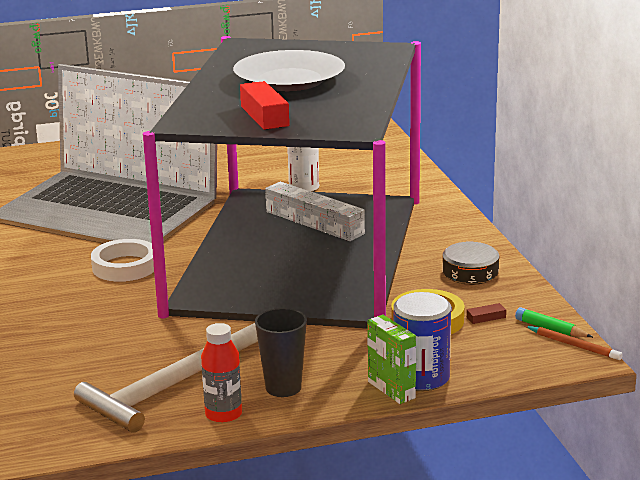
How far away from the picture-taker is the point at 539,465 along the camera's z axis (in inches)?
105.98

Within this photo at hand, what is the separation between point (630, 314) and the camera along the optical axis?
7.802 feet

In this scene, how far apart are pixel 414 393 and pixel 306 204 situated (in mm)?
534

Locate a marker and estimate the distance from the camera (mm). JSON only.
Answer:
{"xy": [577, 342], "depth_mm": 1840}

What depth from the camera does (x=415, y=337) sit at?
1699mm

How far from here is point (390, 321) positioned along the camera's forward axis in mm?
1731

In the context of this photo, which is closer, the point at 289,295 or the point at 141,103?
the point at 289,295

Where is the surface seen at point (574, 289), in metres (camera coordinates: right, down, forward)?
(0.487, 0.095, 2.596)

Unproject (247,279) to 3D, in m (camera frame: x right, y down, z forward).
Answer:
(-0.109, 0.059, 2.030)

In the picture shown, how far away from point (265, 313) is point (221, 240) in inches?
16.93

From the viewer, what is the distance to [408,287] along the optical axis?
2019mm

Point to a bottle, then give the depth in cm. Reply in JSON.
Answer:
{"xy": [221, 375], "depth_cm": 166.8}

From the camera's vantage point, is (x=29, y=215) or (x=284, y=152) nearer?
(x=29, y=215)

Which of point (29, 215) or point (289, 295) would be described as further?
point (29, 215)

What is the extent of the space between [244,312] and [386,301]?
207 mm

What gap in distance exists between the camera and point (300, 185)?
2340 millimetres

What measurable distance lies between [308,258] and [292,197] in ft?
0.484

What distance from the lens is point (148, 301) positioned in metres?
1.998

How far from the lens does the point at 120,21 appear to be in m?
2.551
